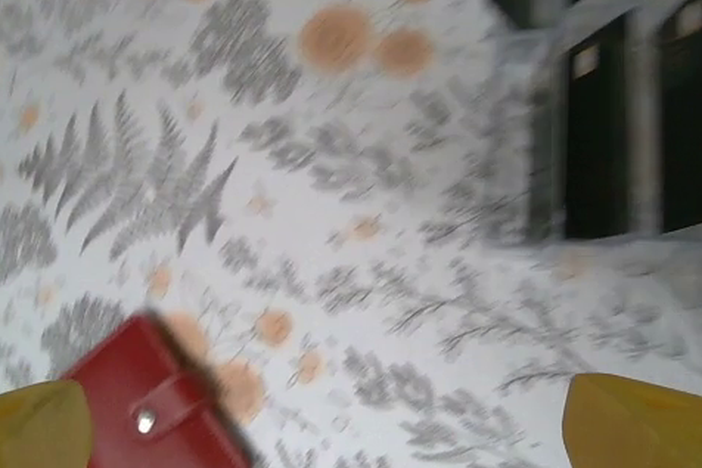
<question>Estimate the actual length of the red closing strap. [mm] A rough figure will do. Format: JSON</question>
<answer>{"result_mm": 42}</answer>
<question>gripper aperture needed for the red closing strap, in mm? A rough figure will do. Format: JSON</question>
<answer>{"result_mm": 21}</answer>
